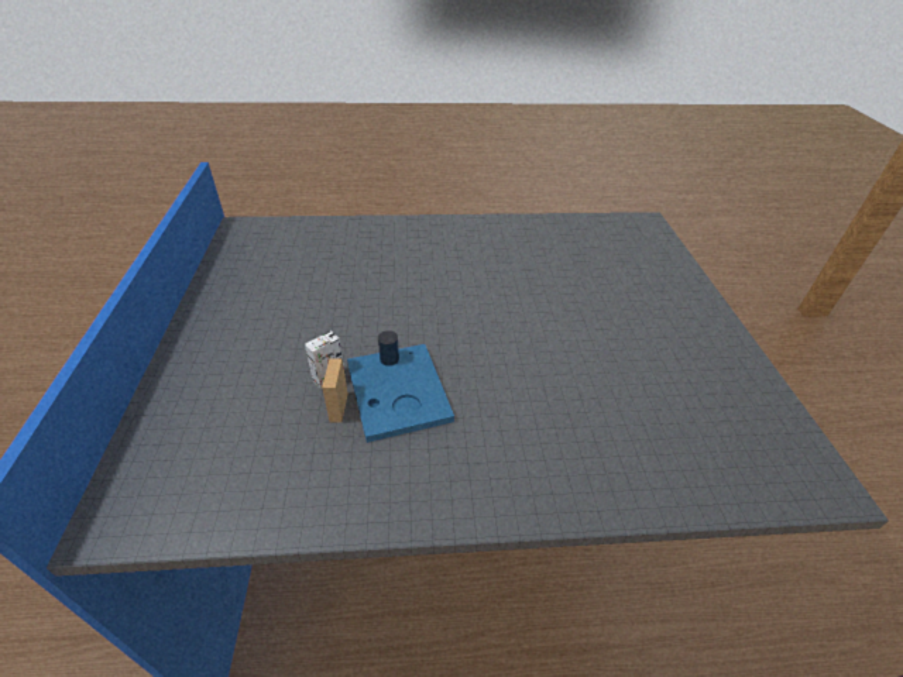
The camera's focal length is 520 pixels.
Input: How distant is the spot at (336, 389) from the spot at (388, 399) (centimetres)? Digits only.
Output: 11.5
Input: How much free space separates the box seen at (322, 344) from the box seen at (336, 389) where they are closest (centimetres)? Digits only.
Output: 2.8
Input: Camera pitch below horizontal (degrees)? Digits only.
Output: 43
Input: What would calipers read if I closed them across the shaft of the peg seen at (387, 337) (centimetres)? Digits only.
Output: 4.0
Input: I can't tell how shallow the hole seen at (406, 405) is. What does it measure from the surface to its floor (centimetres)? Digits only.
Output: 0.9
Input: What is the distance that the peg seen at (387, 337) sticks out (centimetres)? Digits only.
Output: 6.1
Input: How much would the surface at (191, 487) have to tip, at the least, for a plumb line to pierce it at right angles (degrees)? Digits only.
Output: 0
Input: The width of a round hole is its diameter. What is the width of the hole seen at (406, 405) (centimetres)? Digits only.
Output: 5.4
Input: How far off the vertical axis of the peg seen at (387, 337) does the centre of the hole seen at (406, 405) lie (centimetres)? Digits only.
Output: 12.9
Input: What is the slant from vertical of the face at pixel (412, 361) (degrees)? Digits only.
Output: 90
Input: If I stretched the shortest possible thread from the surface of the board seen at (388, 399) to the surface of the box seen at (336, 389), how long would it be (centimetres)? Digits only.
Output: 1.3
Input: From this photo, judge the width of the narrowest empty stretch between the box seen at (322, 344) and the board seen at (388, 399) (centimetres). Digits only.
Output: 1.0
